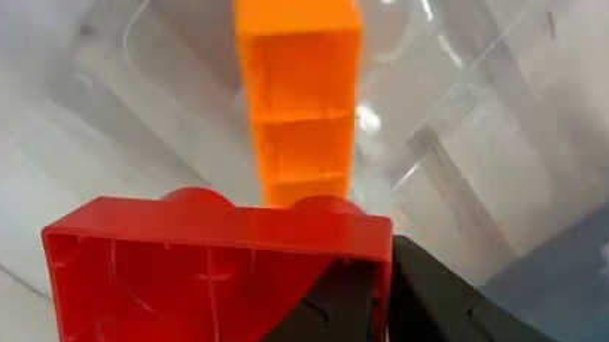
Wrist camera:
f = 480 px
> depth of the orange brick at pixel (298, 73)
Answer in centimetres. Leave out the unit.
12.2
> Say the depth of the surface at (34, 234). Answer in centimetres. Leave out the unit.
21.1
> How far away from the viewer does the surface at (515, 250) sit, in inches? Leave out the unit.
9.4
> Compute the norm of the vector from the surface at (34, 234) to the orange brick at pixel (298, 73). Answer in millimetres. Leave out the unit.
151
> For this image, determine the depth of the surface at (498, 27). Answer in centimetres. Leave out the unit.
18.8
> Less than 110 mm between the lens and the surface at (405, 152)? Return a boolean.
false
